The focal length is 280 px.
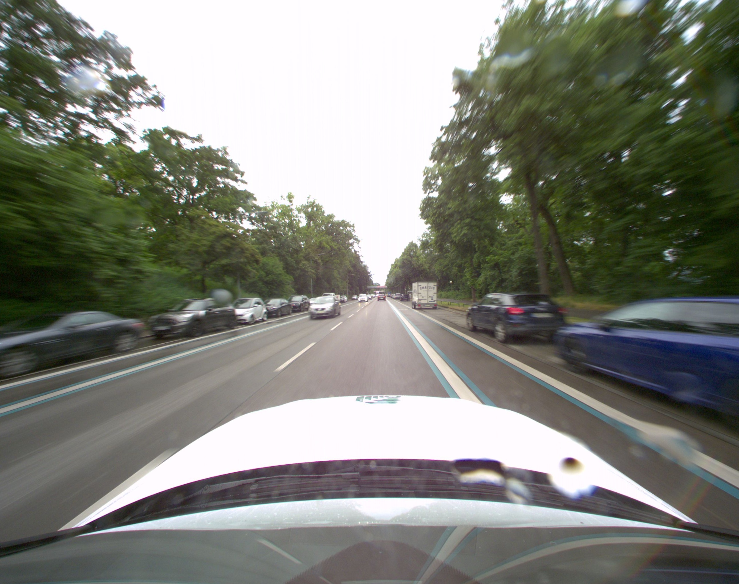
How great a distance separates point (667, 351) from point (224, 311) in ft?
48.2

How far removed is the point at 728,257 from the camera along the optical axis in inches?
372

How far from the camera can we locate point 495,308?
8695 mm

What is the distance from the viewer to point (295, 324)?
14.6 metres

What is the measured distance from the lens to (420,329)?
1152cm

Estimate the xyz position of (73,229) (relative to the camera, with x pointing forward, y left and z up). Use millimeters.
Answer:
(10255, 11165, 2216)

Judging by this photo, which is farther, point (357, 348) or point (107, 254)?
point (107, 254)

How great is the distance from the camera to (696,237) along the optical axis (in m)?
11.3

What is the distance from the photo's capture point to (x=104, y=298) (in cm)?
1124

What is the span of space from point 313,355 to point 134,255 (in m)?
11.9

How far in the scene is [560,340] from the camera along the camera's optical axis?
5.56 m

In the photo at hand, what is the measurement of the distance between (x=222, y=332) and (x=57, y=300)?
5.49 metres

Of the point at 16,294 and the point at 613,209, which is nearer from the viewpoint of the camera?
the point at 16,294

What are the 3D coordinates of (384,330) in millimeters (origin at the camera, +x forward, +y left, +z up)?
(11258, -390, -1610)

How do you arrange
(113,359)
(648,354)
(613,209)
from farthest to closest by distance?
(613,209), (113,359), (648,354)

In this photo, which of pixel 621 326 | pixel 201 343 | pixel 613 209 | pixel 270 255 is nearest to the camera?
pixel 621 326

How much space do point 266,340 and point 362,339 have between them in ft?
10.8

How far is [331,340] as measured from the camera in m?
8.70

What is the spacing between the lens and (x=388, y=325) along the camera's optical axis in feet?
41.8

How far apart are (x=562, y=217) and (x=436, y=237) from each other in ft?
28.8

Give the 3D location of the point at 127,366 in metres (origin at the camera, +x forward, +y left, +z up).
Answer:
(6.27, 5.61, -1.71)

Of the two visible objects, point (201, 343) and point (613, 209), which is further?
point (613, 209)

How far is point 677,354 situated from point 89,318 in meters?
12.6
